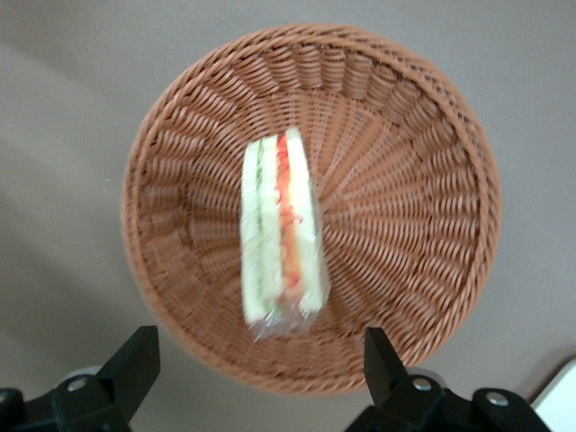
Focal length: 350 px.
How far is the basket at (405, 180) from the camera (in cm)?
27.2
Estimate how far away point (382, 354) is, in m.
0.12
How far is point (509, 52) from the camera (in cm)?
28.9
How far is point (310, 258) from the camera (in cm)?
21.7
